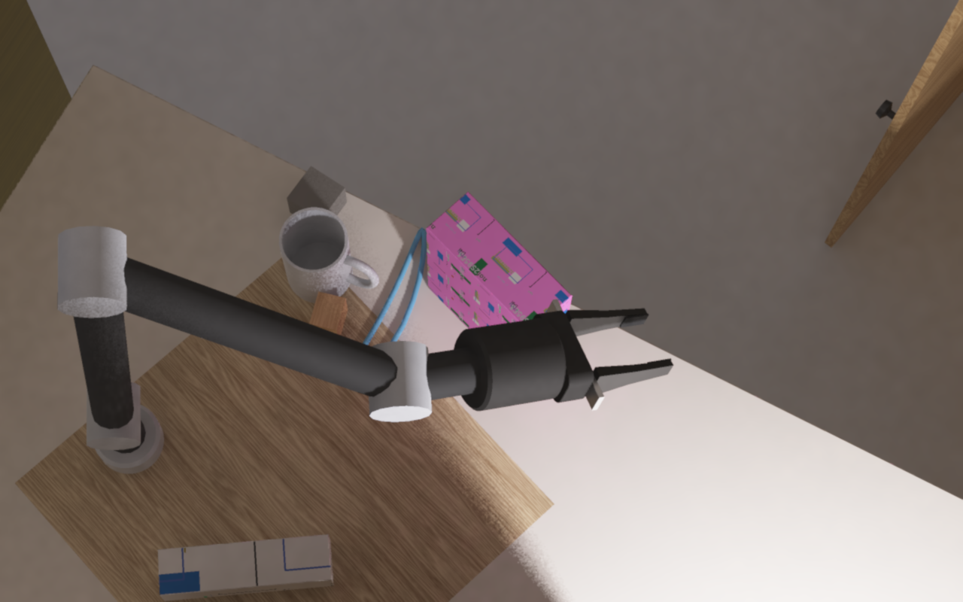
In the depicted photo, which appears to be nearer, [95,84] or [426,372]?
[426,372]

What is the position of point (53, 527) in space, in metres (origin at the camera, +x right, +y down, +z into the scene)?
(-0.448, 0.237, 2.048)

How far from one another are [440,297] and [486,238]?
190 mm

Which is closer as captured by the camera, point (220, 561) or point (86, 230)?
point (86, 230)

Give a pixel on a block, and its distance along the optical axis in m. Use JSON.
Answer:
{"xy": [317, 193], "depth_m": 2.117}

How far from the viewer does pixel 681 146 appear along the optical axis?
312.1 centimetres

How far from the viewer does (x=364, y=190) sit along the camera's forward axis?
309.0 centimetres

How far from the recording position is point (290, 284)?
211.7 centimetres

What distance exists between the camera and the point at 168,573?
1.997 meters

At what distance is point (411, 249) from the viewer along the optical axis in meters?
2.141

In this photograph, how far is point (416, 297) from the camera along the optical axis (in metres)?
2.126

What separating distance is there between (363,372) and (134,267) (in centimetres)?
22.8

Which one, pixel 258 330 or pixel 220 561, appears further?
pixel 220 561

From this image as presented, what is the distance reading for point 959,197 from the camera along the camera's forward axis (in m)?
3.103

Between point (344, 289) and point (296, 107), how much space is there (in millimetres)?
1061

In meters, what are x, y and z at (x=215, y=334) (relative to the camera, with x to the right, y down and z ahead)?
(-0.216, 0.027, 1.591)

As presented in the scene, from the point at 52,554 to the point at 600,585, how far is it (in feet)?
1.880

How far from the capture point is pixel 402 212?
3080mm
